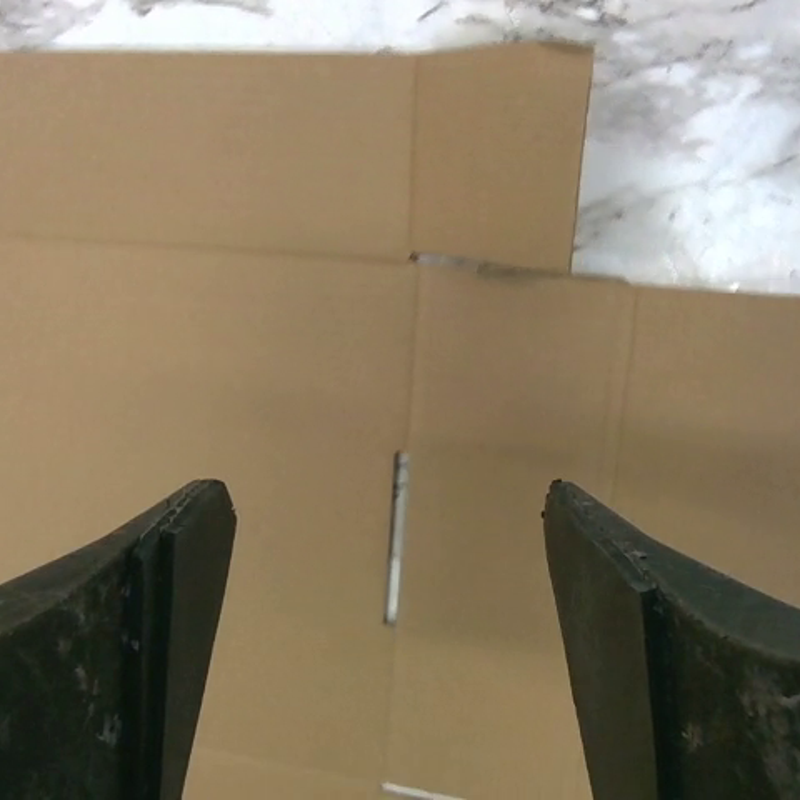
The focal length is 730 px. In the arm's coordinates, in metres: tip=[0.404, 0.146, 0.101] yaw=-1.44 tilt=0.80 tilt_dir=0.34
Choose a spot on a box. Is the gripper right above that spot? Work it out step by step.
Box: at (70, 292)
Going straight down, the gripper lands at: (453, 439)
Offset right in the image ≈ -0.136 m
Offset up in the image ≈ 0.050 m
Image right, in the arm's axes = (cos(yaw), sin(yaw)) = (cos(-1.44), sin(-1.44)) = (0.130, -0.991)
Image up, in the arm's axes = (-sin(yaw), cos(yaw)) = (0.991, 0.130)
Move = offset right * image right + offset up * image up = -0.136 * (0.130, -0.991) + 0.050 * (0.991, 0.130) = (0.032, 0.141) m
Target = tip + move = (0.404, 0.146) + (0.032, 0.141) = (0.436, 0.287) m
Distance to move = sqrt(0.032^2 + 0.141^2) = 0.145 m
Lined up (within 0.02 m)? 0.145 >= 0.02, so no
